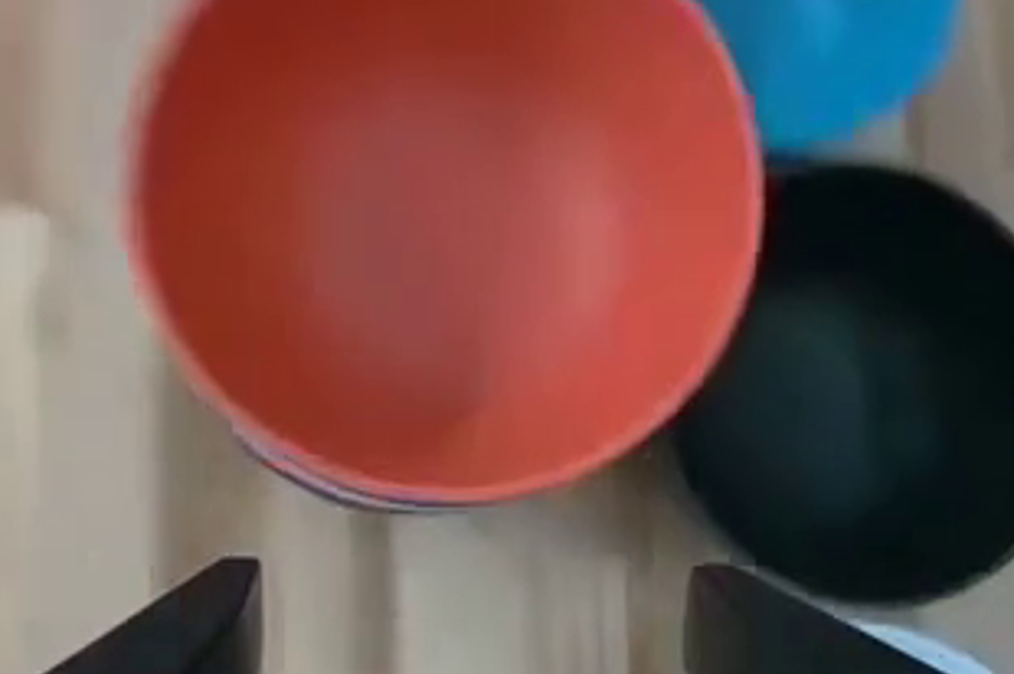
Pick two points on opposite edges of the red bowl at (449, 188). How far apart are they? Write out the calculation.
Physical size ~ 14.6 cm
Opposite edges: (129, 191), (760, 191)
Size in pixels = 760 - 129 = 631 px
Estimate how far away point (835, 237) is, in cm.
38.7
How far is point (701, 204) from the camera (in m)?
0.260
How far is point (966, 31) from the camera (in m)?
0.462
